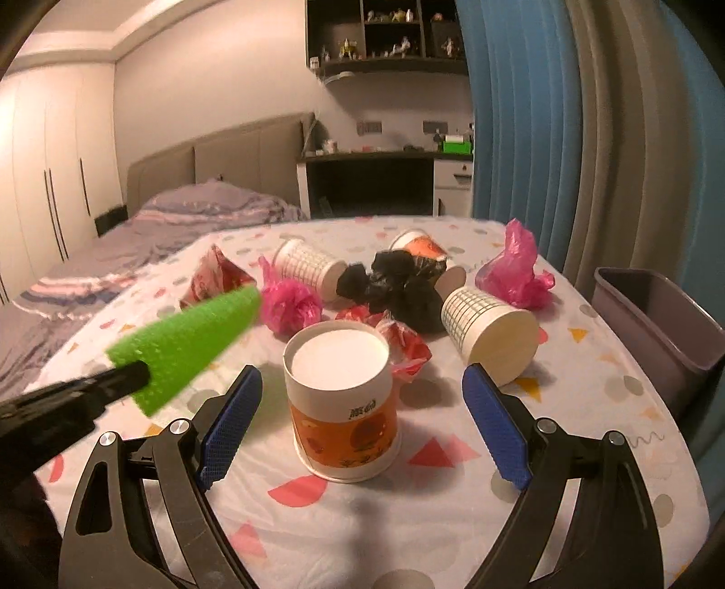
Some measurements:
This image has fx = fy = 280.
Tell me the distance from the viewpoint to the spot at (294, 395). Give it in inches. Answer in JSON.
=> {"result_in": 4.9}
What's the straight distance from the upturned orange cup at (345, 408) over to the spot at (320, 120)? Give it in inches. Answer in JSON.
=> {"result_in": 79.9}
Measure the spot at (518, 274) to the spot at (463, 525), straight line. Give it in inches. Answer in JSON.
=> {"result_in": 9.7}
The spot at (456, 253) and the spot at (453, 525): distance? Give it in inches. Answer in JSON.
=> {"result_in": 16.3}
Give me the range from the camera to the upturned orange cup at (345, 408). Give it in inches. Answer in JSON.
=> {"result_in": 4.6}
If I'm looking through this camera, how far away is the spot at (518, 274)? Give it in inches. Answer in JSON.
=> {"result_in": 10.5}
